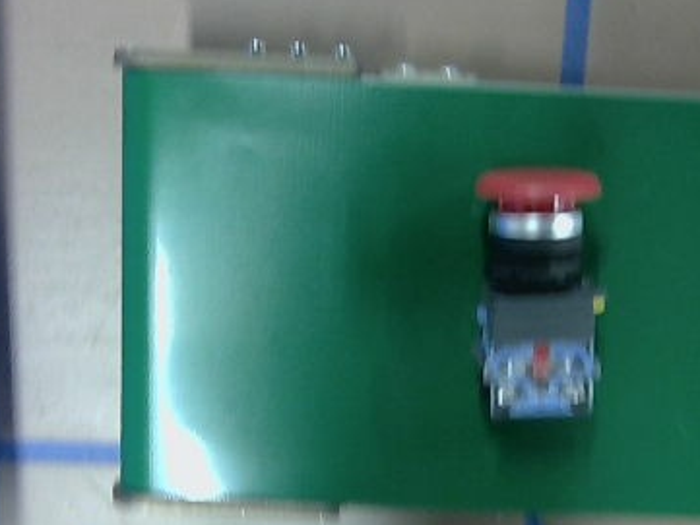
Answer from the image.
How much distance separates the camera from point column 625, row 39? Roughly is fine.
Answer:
About 36 cm.
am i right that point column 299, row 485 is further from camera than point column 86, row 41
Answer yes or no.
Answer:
no
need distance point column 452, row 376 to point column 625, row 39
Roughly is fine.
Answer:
Somewhere around 16 cm.
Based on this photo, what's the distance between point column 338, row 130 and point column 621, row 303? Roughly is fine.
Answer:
I'd say 11 cm.
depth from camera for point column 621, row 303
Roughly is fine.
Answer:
Looks like 30 cm.
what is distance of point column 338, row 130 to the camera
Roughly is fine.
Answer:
It's about 30 cm away.
